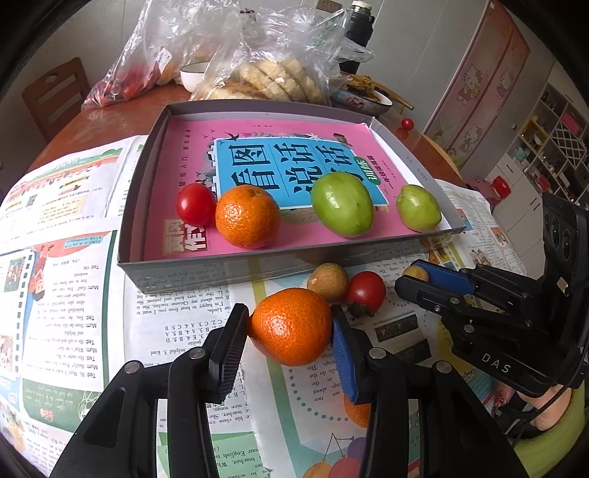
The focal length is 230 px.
If you removed whichever of the orange near (291, 322) or the cherry tomato near (195, 203) is further right in the image, which would remain?
the cherry tomato
After turning the image a quarter turn clockwise, would the orange near (291, 322) sit above or below the cherry tomato near (195, 203)?
below
